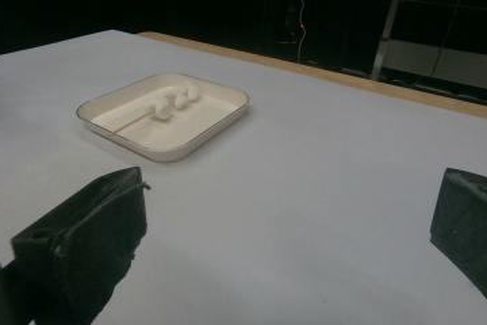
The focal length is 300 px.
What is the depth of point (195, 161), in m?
0.278
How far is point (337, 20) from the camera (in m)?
1.674
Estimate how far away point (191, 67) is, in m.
0.478
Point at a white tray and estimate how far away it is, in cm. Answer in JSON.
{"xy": [164, 140], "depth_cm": 30.2}
